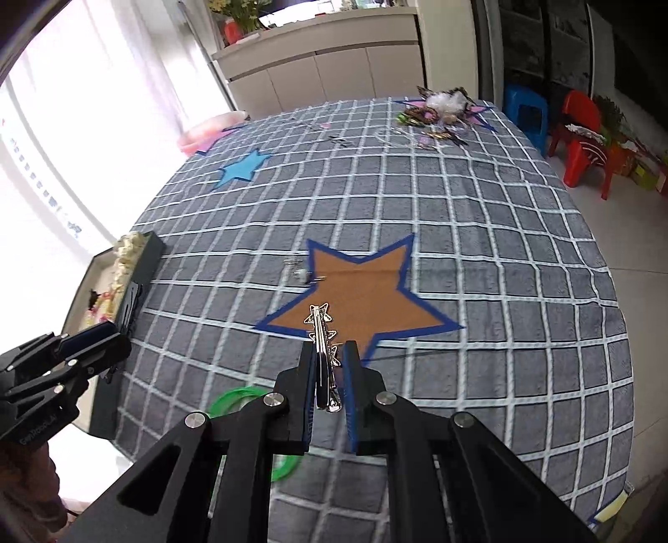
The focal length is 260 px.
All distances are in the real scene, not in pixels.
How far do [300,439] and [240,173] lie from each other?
42.7 centimetres

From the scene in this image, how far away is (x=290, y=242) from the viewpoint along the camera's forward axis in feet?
0.87

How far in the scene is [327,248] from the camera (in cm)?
24.8

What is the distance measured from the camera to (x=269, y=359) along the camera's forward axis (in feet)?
0.65

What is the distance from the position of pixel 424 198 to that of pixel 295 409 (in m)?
0.26

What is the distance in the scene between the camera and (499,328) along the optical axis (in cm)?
16.3

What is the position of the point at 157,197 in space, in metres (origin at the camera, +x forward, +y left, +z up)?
(0.457, 0.377, 0.195)

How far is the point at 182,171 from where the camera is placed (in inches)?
19.68

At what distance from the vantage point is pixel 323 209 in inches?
11.14

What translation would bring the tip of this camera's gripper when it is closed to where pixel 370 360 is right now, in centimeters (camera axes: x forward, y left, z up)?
(5.0, -3.0, -1.8)

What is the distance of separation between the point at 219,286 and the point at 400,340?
0.19 m

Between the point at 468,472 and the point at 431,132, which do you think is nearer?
the point at 468,472

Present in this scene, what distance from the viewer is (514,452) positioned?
11.1cm

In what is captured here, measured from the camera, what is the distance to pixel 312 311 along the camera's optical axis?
0.14 m

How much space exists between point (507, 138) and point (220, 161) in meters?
0.56

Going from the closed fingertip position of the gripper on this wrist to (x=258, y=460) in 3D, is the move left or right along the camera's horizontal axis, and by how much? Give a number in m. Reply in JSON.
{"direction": "left", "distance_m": 0.018}

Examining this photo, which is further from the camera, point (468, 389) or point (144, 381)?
point (144, 381)

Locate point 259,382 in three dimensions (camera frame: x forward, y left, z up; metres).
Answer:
(0.188, 0.053, -0.077)

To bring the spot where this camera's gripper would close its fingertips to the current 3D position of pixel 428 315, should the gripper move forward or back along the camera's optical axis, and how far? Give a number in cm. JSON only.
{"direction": "forward", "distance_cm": 5.7}

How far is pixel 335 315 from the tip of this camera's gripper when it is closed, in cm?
7.8

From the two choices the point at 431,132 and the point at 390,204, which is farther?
the point at 431,132

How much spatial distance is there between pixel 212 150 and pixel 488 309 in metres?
0.64

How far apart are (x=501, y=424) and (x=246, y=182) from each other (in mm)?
429

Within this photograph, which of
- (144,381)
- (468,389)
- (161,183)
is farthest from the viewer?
(161,183)

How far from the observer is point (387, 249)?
0.757ft

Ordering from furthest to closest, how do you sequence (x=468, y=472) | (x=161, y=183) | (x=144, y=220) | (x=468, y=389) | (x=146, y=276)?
(x=161, y=183) → (x=144, y=220) → (x=146, y=276) → (x=468, y=389) → (x=468, y=472)

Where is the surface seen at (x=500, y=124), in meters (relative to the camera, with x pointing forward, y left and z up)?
(0.339, -0.337, 0.312)
